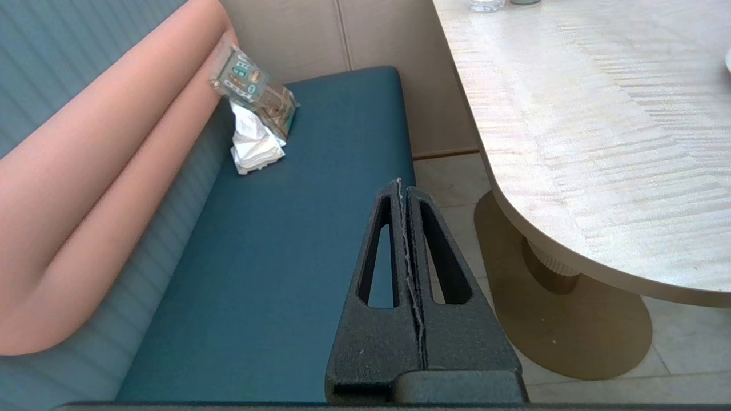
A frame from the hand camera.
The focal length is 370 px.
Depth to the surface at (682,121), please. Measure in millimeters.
Around 405 millimetres.
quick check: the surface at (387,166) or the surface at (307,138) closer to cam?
The closer one is the surface at (387,166).
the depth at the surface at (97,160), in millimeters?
Depth: 612 millimetres.
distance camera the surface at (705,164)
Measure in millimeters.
It's roughly 355 millimetres from the lens.
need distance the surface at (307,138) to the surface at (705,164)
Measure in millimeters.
It's about 931 millimetres.
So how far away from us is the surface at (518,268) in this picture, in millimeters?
Roughly 1161 millimetres from the viewpoint.
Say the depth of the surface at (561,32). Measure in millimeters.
Estimated at 622 millimetres.
